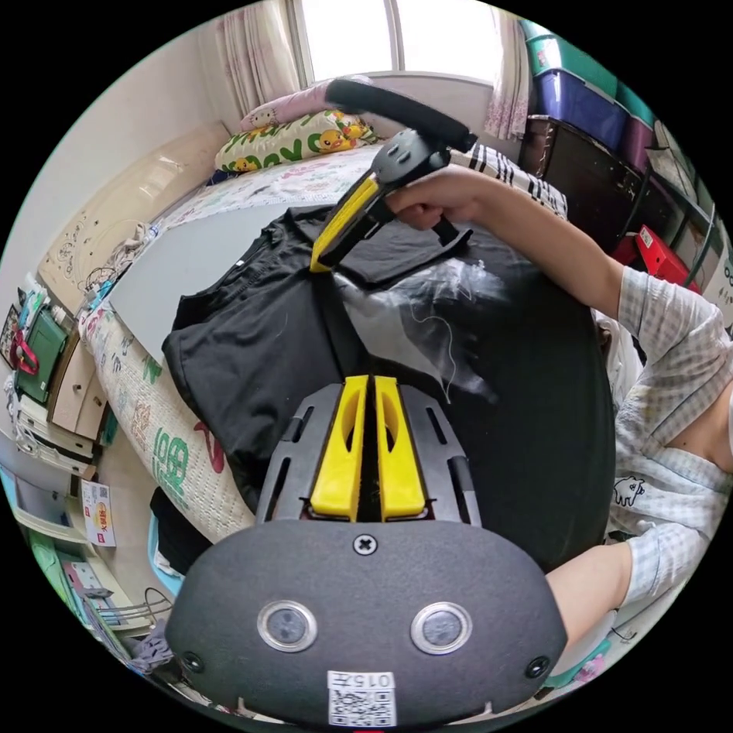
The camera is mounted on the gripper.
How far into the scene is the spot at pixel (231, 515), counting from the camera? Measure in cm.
25.1 centimetres.
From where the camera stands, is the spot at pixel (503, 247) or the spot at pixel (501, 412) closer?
The spot at pixel (501, 412).
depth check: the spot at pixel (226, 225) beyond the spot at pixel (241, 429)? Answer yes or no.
Yes.
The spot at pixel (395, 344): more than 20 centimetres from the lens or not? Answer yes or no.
Yes.
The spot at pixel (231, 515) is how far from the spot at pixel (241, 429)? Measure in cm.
14.1 centimetres.
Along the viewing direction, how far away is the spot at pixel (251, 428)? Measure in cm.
29.2 centimetres.
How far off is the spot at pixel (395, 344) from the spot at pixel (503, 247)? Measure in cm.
41.2 centimetres.
